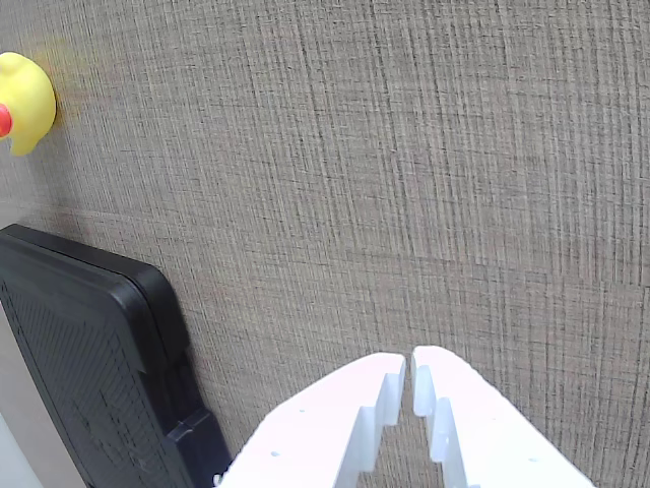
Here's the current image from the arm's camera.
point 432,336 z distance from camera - 131 mm.
